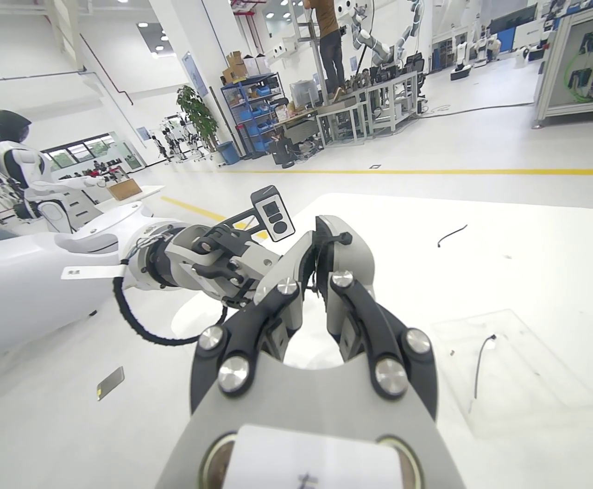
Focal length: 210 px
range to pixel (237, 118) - 4.47 m
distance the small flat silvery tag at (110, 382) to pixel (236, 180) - 3.31 m
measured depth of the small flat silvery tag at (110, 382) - 1.12 m
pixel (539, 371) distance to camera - 0.22 m
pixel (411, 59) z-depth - 3.75 m
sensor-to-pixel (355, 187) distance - 2.35 m
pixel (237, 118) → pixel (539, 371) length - 5.31 m
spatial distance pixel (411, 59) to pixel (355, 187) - 3.23 m
